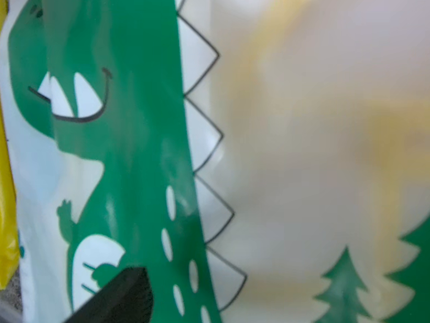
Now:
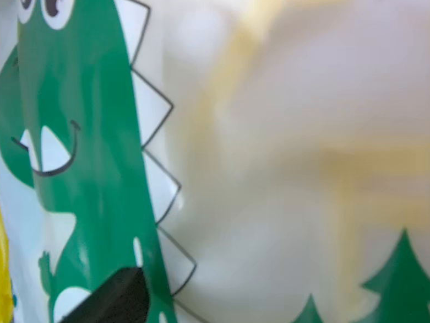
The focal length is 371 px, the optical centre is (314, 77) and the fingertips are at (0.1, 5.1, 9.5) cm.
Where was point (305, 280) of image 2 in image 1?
[343, 232]
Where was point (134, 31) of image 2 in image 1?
out of view
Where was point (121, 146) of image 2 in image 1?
[160, 94]
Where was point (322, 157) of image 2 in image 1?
[369, 113]
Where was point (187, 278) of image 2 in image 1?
[223, 227]
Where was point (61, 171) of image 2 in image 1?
[94, 118]
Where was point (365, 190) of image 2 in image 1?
[410, 147]
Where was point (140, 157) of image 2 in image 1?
[181, 105]
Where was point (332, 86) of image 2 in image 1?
[381, 40]
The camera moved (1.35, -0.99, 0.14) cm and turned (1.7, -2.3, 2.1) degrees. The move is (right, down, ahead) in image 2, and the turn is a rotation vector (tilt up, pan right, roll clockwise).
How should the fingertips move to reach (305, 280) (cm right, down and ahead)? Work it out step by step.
Match in image 1: (343, 232)
Lens distortion: small
Corrected for the turn = (343, 232) rotated by (-1.7, 2.3, -2.1) degrees = (364, 244)
Parallax in x = 364 - 305 = 59 px
Pixels from centre = 364 - 314 = 50 px
Depth = (focal length × move right - pixels from centre × move ahead) / parallax = (371 × 1.35 - 50 × 0.14) / 59 = (500.85 - 7) / 59 = 493.85 / 59 = 8.4 cm
Right of the camera ≈ -0.2 cm
Down from the camera ≈ 4.3 cm
From the fingertips = (right, down, depth) - fingertips = (-0.2, 4.3, 8.4) - (0.1, 5.1, 9.5) = (-0.3, -0.8, -1.1) cm
If I closed now, would that point be between the fingertips? maybe
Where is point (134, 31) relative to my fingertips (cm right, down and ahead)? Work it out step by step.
Match in image 1: out of view, so can't triangulate
Depth by eye ≈ 9.2 cm
Right of the camera = (x - centre x) × depth / focal length = (134 - 314) × 9.2 / 371 = -4.5 cm
Down from the camera = (y - centre y) × depth / focal length = (31 - 77) × 9.2 / 371 = -1.1 cm
From the fingertips = (right, down, depth) - fingertips = (-4.5, -1.1, 9.2) - (0.1, 5.1, 9.5) = (-4.6, -6.2, -0.3) cm
If I closed now, would that point be between the fingertips? no
